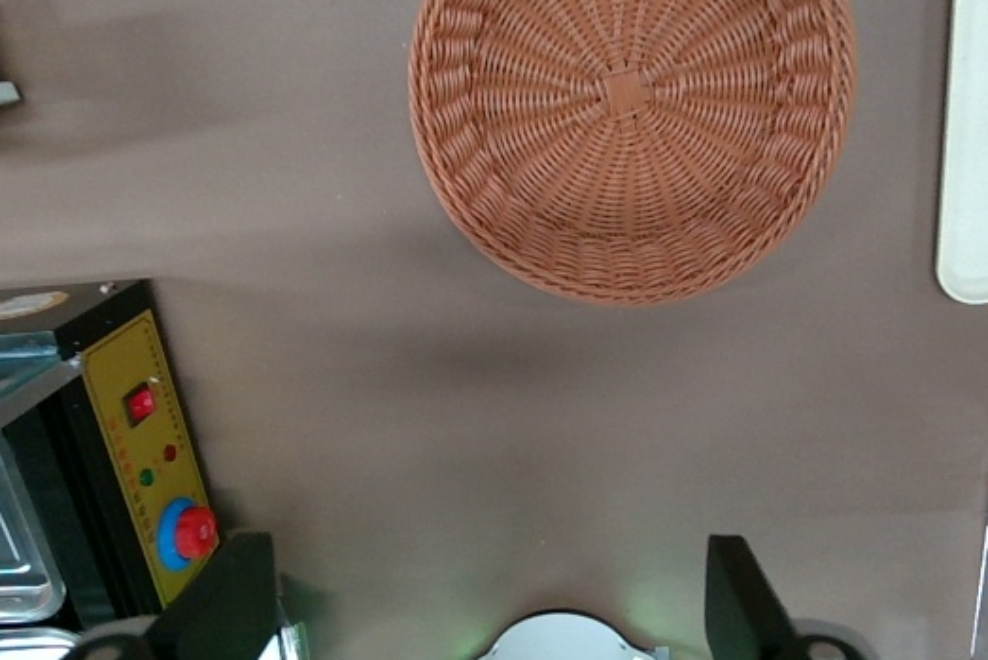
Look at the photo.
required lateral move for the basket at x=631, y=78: Right.
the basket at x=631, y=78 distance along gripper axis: 0.386 m.
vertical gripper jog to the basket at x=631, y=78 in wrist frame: Up by 0.155 m.
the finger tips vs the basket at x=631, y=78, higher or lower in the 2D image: Lower.
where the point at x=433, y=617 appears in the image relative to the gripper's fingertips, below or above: Below.
